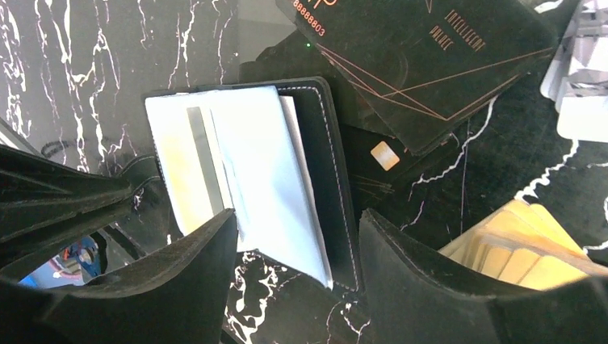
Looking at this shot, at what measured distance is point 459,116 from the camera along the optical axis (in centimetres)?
11.5

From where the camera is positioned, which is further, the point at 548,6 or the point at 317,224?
the point at 317,224

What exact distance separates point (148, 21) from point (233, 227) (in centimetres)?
14.7

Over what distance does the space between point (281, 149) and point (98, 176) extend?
5.41 inches

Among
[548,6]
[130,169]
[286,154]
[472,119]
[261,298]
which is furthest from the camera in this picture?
[130,169]

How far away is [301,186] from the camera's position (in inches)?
6.13

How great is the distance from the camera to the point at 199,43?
0.628ft

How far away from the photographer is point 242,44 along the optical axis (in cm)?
16.0

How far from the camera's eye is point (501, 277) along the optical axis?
0.403 feet

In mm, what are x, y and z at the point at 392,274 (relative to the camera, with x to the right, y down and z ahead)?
(24, 28, 95)

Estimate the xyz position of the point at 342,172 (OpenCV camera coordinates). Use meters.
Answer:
(0.016, 0.000, 0.150)

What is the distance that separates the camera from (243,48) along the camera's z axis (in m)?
0.161

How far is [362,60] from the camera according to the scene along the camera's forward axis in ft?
0.419

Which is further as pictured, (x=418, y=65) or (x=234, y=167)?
(x=234, y=167)

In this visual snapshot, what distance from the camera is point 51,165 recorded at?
0.678 feet

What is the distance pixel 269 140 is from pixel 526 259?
0.353ft

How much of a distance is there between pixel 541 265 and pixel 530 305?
0.087 m

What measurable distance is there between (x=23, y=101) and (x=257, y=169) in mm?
345

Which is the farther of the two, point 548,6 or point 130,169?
point 130,169

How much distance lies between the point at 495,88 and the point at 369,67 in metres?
0.042

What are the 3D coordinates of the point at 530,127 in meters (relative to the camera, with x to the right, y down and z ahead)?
(0.076, -0.015, 0.117)

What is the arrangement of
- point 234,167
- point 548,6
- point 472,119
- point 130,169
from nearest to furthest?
1. point 548,6
2. point 472,119
3. point 234,167
4. point 130,169

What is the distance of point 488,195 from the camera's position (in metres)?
0.132
